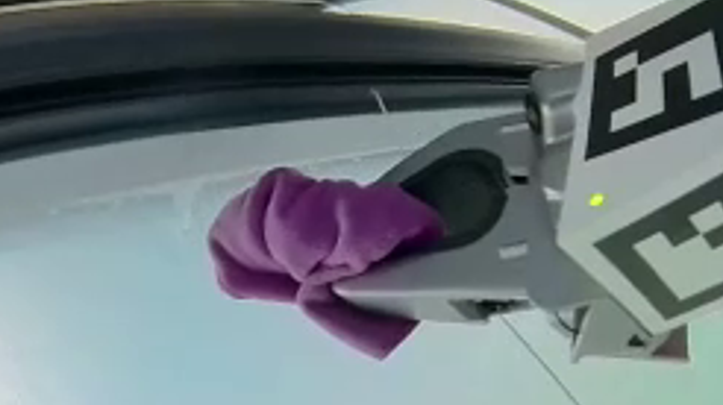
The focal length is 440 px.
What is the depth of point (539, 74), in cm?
15.0
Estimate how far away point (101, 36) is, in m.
0.20
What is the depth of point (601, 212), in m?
0.10
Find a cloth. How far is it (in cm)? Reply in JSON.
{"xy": [310, 250], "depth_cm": 19.4}
